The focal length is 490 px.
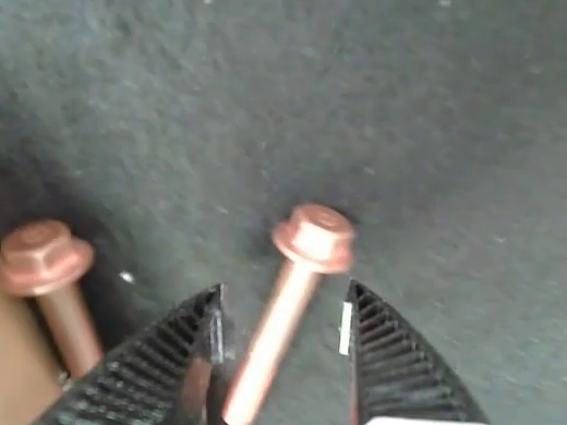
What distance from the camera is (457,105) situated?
134 mm

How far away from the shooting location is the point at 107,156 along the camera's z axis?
13.7 cm

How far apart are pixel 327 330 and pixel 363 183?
0.057 meters

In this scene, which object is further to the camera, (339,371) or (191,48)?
(339,371)

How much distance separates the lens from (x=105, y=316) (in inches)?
6.34

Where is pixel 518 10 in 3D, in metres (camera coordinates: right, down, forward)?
(0.059, -0.051, 0.125)

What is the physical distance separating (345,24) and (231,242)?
0.070 meters

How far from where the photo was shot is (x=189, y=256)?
0.152 metres

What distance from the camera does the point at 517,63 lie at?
0.130 m

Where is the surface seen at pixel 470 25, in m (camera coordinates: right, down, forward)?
(0.047, -0.048, 0.126)

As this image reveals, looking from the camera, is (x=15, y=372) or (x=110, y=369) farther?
(x=15, y=372)

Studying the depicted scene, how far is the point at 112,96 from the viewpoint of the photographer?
0.427 ft

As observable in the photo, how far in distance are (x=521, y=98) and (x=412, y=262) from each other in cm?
5.6

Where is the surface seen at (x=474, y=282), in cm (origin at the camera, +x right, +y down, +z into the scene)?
(6.2, 2.3, 16.0)

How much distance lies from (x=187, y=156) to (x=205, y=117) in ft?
0.041

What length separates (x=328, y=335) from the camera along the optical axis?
0.171 metres

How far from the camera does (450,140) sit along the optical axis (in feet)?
0.455

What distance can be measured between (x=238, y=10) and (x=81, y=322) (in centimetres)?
10.6

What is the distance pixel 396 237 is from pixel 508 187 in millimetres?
35

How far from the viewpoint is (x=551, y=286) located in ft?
0.530
